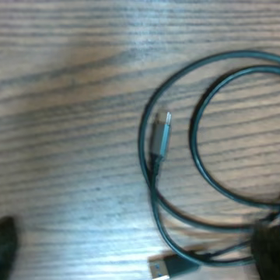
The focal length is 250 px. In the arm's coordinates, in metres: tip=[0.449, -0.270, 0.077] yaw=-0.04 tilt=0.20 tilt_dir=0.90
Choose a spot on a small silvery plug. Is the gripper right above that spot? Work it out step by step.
Small silvery plug: at (161, 134)
Spot straight below the gripper: (120, 156)
Gap right in the picture ≈ 0.027 m
Gap up in the picture ≈ 0.016 m
Picture right, in the arm's axes = (cos(yaw), sin(yaw)) = (cos(-0.04), sin(-0.04)) = (0.999, -0.040)
Picture up, in the arm's axes = (-sin(yaw), cos(yaw)) = (0.040, 0.999)
Move = gap right · picture right + gap up · picture up = 0.027 · (0.999, -0.040) + 0.016 · (0.040, 0.999) = (0.028, 0.015) m
New position = tip + move = (0.449, -0.270) + (0.028, 0.015) = (0.477, -0.255) m
Length of the move = √(0.028² + 0.015²) = 0.032 m
Lined up (within 0.02 m)? 0.032 ≥ 0.02, so no
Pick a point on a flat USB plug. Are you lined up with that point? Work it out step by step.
Flat USB plug: at (167, 267)
Spot straight below the gripper: (120, 156)
Gap right in the picture ≈ 0.038 m
Gap up in the picture ≈ -0.095 m
Picture right, in the arm's axes = (cos(yaw), sin(yaw)) = (cos(-0.04), sin(-0.04)) = (0.999, -0.040)
Picture up, in the arm's axes = (-sin(yaw), cos(yaw)) = (0.040, 0.999)
Move = gap right · picture right + gap up · picture up = 0.038 · (0.999, -0.040) + (-0.095) · (0.040, 0.999) = (0.034, -0.096) m
New position = tip + move = (0.449, -0.270) + (0.034, -0.096) = (0.483, -0.366) m
Length of the move = √(0.034² + (-0.096)²) = 0.102 m
Lined up (within 0.02 m)? 0.102 ≥ 0.02, so no
